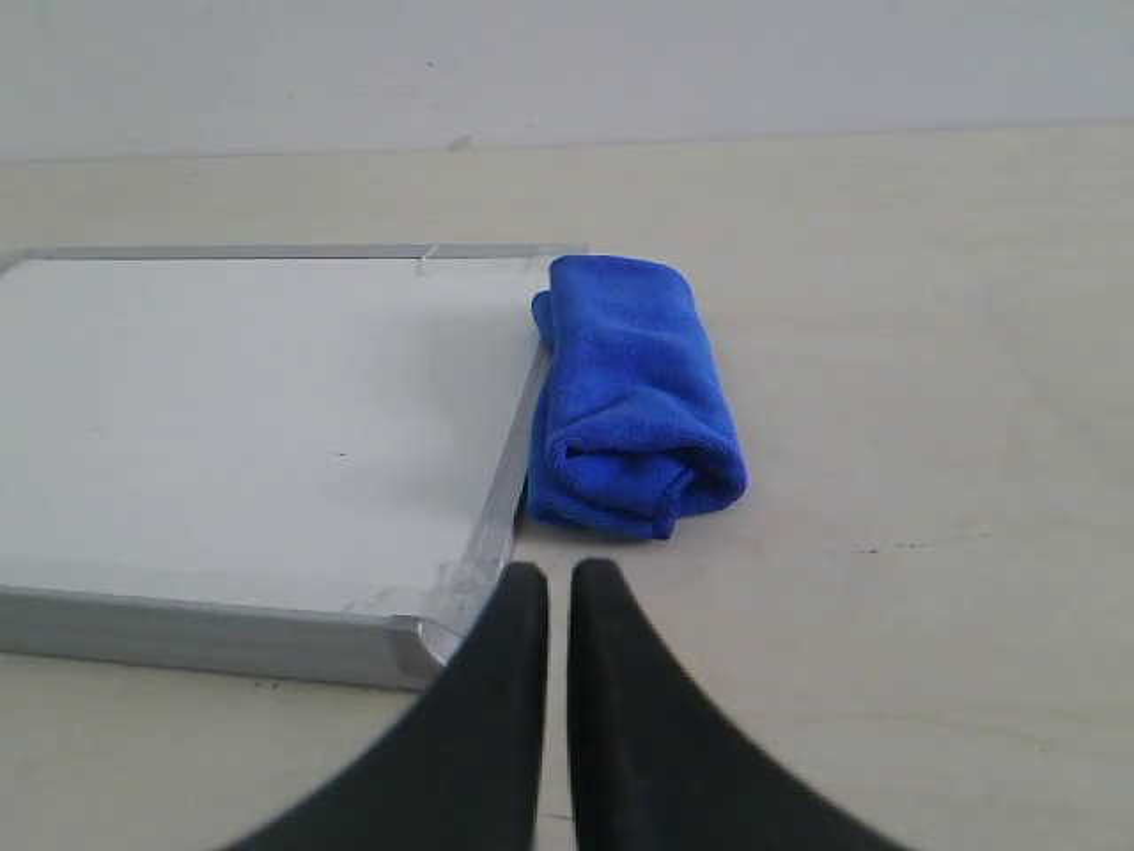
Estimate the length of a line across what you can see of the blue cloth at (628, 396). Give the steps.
Physical size ≈ 7.9 cm
Endpoints: (543, 395), (723, 399)
Apparent size = √((723 - 543)² + (399 - 395)²) = 180 px
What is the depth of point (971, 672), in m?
0.288
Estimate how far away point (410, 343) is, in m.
0.477
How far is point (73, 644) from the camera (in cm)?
33.3
